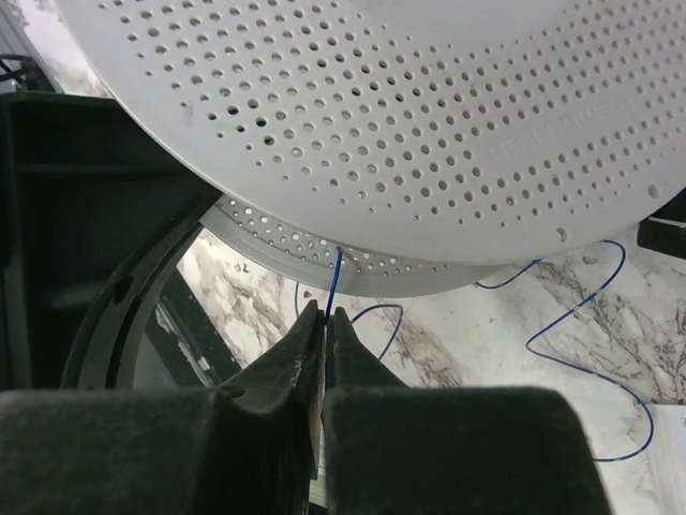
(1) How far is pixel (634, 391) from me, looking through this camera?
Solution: roughly 10.1 in
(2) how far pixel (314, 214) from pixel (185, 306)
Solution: roughly 17.5 in
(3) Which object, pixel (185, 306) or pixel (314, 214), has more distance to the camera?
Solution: pixel (185, 306)
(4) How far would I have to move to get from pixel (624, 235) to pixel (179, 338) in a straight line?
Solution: roughly 18.5 in
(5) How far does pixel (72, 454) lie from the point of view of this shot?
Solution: roughly 1.2 in
